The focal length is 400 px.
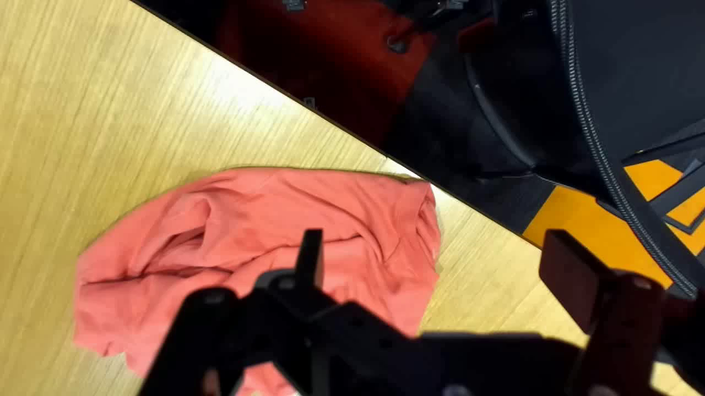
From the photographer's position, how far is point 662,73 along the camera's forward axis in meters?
0.802

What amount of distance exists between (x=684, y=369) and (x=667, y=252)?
1.378 feet

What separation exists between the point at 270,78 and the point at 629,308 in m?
1.268

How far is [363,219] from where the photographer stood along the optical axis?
1.857ft

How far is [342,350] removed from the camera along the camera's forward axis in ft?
0.280

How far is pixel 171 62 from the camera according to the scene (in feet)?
1.680

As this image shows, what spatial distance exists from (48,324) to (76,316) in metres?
0.097

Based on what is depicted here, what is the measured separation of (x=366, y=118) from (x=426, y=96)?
8.06 inches

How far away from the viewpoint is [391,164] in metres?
0.561

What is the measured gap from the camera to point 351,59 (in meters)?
1.247

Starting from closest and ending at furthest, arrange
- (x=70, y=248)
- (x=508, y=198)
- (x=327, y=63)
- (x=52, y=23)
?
(x=52, y=23) < (x=70, y=248) < (x=327, y=63) < (x=508, y=198)

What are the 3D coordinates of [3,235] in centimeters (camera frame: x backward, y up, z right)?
(-59.1, -5.3, -51.4)

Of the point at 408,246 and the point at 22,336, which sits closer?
the point at 408,246

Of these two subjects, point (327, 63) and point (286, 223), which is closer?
point (286, 223)

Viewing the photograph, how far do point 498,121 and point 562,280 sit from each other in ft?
2.671

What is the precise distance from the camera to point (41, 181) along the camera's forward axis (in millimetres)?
563

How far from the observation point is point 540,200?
1.423 m

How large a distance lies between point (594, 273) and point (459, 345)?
0.061m

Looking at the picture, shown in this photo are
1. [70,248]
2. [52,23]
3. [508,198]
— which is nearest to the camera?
[52,23]

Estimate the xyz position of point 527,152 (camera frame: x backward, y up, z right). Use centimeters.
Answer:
(-89.1, 10.5, 37.8)

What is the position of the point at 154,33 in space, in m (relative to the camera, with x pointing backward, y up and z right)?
(-0.500, 0.206, -0.249)

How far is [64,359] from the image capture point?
26.29 inches

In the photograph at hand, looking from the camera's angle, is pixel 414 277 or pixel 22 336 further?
pixel 22 336
